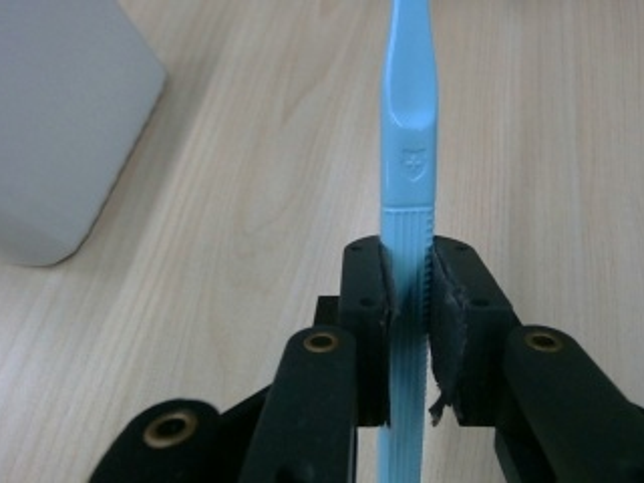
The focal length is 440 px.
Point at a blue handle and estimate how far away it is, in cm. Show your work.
Position in the image: (407, 121)
Endpoints: (381, 241), (431, 241)
Size in the image = 431 - 381 = 50 px
Actual size ~ 1.0 cm
Distance = focal length * actual size / size in the image = 440 * 1.0 / 50 = 8.8 cm
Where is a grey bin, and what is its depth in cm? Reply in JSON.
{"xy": [35, 121], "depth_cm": 19.5}
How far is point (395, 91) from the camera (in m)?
0.080
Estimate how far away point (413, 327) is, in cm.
9.5
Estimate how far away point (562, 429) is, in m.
0.051
